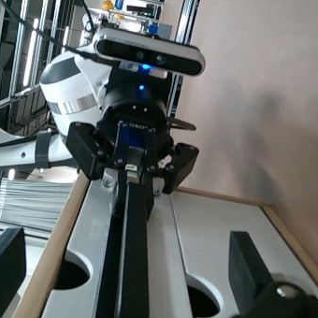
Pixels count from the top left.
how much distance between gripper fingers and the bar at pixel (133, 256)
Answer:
~0.024m
